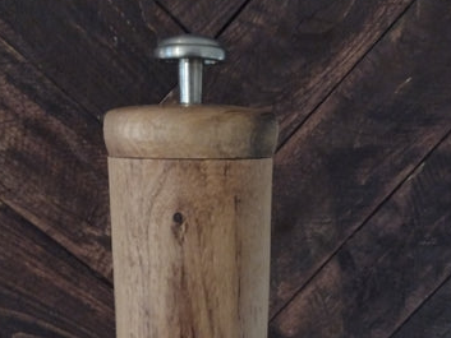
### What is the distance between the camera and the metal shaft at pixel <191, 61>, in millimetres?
369 mm.

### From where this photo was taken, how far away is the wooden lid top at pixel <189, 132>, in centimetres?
35.0 cm.

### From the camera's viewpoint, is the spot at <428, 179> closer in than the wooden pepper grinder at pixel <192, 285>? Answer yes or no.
No.

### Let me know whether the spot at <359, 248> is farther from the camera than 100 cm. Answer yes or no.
No.

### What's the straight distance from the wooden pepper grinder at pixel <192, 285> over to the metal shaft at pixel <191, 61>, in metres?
0.080 m.

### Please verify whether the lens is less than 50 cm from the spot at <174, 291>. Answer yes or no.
Yes.

